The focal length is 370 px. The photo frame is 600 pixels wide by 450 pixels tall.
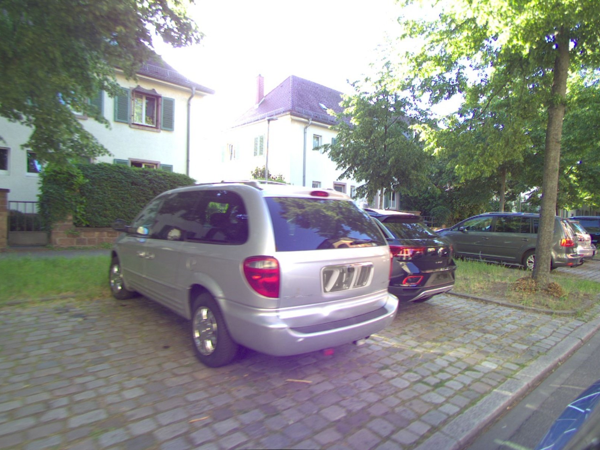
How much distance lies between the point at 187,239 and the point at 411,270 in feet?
9.90

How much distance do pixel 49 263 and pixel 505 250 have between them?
38.3 feet

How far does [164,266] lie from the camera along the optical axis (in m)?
4.18

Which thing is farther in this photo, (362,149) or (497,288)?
(362,149)

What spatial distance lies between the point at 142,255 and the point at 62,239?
6.85 m

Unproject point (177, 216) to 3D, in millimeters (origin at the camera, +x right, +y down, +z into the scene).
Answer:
(-1401, -90, 4185)

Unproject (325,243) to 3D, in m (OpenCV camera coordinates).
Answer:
(0.22, 0.15, 3.18)

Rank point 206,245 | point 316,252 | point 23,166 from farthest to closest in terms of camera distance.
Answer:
point 23,166, point 206,245, point 316,252

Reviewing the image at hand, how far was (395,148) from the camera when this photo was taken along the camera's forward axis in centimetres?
1202

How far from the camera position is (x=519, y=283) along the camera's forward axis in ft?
23.9

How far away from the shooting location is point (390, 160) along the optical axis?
11725 mm

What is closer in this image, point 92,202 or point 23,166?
point 92,202

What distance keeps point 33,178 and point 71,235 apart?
4.34 meters

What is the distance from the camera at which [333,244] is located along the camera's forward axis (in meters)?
3.17

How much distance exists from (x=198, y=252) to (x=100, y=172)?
8.73 m

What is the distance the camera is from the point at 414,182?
1313cm

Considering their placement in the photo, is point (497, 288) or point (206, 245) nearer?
point (206, 245)

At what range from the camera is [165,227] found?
14.3 feet

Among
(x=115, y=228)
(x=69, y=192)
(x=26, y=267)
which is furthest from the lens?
(x=69, y=192)

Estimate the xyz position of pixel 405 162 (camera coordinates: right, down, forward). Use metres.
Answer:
(3.53, -2.01, 12.68)

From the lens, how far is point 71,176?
10.1 m

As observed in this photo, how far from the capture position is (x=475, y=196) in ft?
78.7

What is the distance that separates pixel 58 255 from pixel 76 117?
14.1 ft
